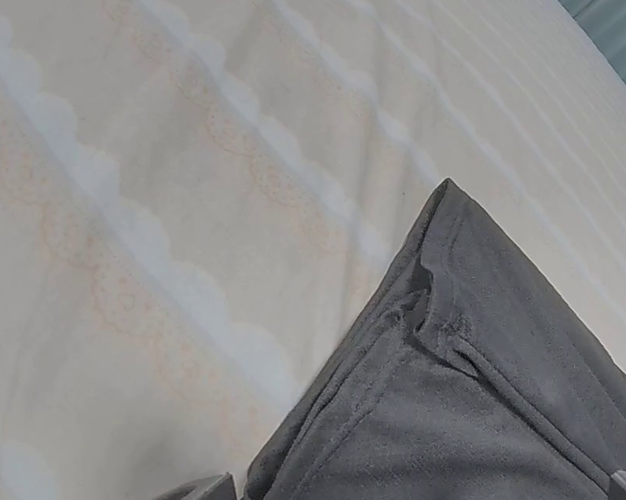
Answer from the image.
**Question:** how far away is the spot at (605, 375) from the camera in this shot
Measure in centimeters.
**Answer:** About 19.3 cm.

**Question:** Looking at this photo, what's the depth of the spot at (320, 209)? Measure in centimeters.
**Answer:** About 17.8 cm.

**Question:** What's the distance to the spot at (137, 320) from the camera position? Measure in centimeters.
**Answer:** About 12.6 cm.

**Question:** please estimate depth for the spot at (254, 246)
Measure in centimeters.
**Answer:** About 15.5 cm.

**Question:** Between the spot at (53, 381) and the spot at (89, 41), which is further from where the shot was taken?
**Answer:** The spot at (89, 41).

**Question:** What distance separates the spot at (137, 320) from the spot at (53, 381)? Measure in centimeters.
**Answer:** About 3.1 cm.

